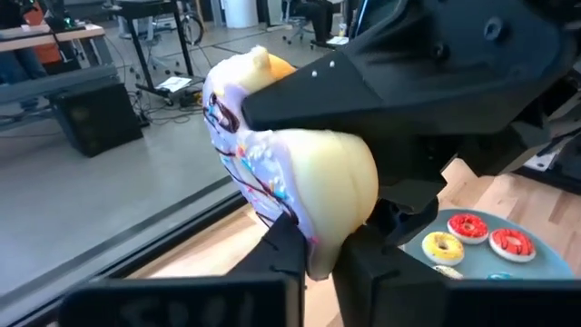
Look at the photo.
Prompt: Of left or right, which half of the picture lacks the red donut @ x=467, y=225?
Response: left

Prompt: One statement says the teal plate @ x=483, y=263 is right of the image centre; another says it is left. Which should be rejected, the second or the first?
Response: the second

